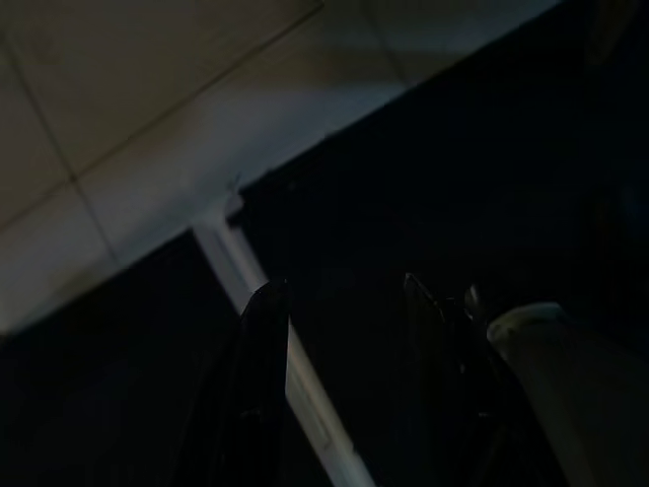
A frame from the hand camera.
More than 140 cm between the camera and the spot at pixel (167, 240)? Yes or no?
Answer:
No
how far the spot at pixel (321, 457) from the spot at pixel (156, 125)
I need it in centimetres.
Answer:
Best guess: 59.9 cm.
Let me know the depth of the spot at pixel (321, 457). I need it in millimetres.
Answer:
639 mm, roughly.
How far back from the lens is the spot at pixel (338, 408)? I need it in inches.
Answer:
About 24.7 in from the camera.
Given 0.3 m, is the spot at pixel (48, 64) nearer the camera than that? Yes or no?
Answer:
No
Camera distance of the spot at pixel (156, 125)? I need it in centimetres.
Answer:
68.6 cm.
